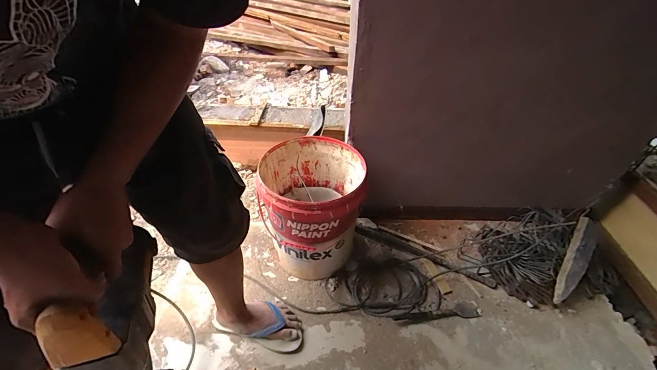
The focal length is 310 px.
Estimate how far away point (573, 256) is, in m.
0.985
